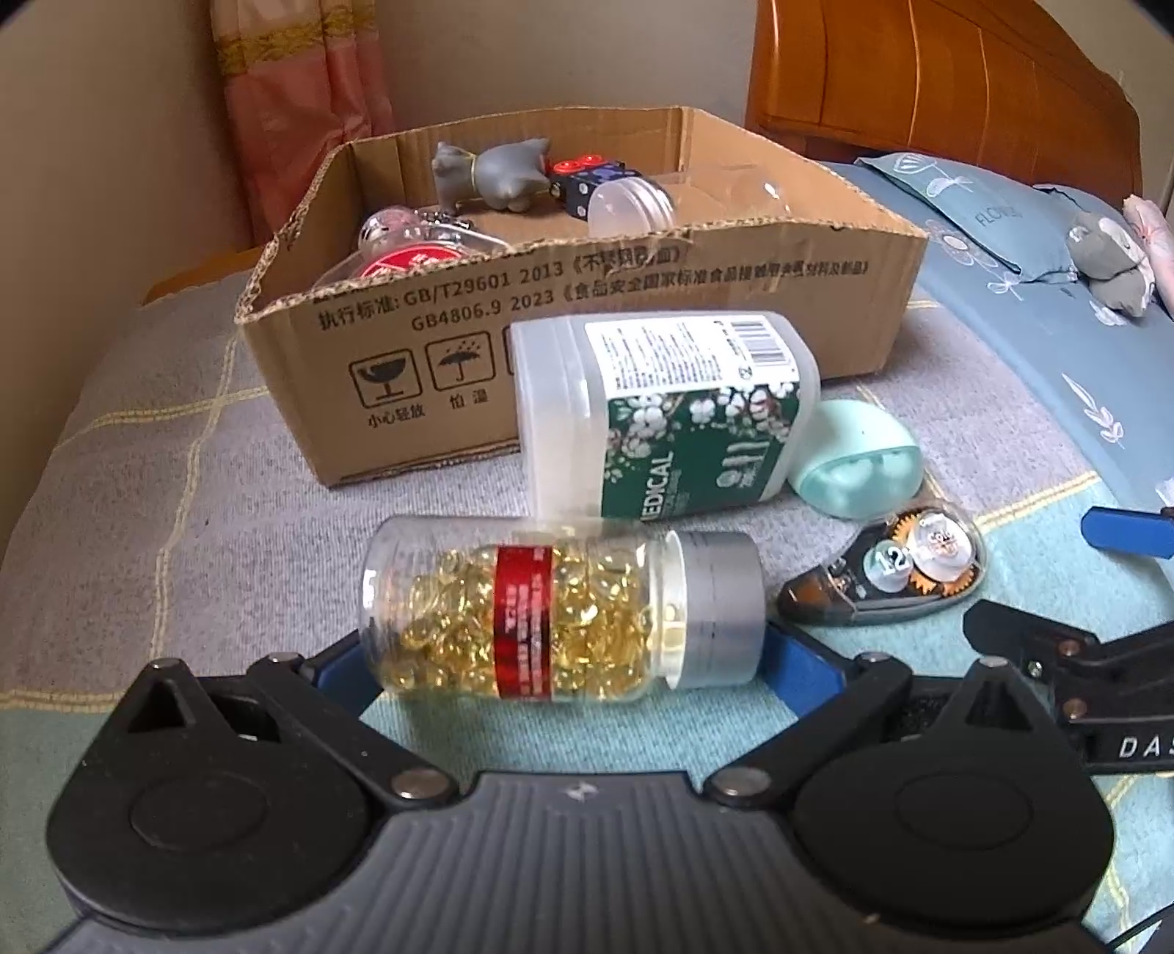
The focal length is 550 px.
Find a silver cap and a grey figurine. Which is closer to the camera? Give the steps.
Silver cap: pixel (723, 568), depth ≈ 12.3 cm
Grey figurine: pixel (507, 173), depth ≈ 28.6 cm
Compare the depths: 12.3 < 28.6
Answer: silver cap
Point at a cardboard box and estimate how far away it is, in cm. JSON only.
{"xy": [837, 266], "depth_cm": 17.4}
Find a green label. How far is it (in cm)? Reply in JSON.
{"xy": [687, 452], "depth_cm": 14.9}
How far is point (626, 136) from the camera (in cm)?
33.5
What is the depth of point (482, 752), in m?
0.133
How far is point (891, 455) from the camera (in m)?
0.174
